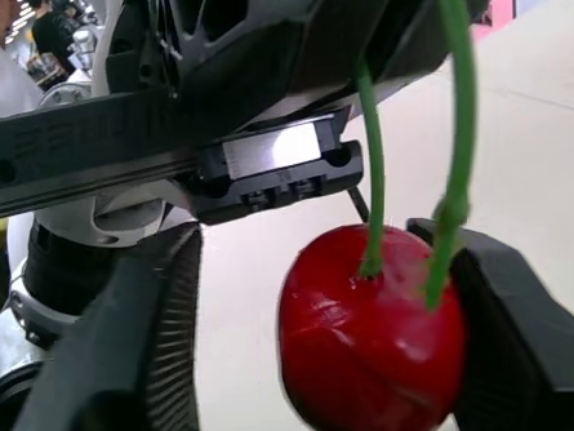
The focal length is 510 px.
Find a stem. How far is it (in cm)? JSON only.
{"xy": [373, 260], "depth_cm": 7.0}
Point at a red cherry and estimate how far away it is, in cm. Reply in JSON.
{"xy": [370, 360], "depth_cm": 6.4}
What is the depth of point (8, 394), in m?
0.25
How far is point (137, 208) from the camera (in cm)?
22.8
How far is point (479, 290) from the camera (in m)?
0.07
